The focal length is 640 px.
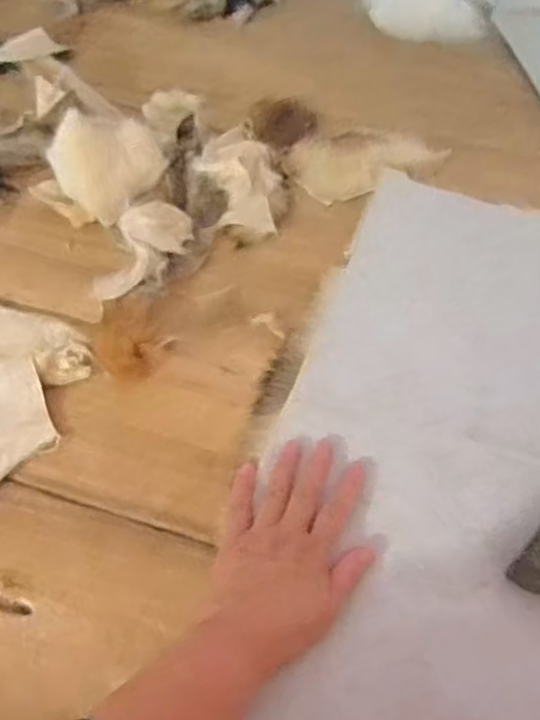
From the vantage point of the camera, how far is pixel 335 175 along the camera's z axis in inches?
26.23

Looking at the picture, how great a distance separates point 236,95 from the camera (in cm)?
75.4

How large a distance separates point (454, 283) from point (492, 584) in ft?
0.92

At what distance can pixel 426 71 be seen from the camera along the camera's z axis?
75.0cm

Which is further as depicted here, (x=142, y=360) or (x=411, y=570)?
(x=142, y=360)

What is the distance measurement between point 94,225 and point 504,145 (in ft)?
1.40

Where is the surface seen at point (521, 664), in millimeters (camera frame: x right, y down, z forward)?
(178, 215, 417)

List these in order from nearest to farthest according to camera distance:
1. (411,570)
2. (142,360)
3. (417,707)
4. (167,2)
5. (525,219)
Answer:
(417,707) < (411,570) < (142,360) < (525,219) < (167,2)

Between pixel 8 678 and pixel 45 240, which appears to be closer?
pixel 8 678

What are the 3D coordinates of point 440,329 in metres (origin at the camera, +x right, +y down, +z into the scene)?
(0.153, -0.025, 0.571)

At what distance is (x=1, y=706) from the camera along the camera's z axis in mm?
423

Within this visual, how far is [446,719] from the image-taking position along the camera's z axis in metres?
0.40

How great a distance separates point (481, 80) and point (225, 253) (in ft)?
1.19

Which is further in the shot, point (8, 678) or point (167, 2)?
point (167, 2)

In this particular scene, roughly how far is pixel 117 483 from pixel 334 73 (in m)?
0.53

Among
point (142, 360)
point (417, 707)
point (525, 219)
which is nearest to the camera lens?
point (417, 707)

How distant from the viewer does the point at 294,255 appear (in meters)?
0.62

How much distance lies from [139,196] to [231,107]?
17.6 cm

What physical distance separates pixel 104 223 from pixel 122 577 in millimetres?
337

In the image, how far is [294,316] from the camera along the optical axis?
588mm

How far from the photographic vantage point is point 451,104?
0.72 metres

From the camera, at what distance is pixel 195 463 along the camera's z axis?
0.51 m

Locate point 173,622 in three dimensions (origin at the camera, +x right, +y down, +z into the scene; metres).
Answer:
(-0.071, 0.192, 0.451)
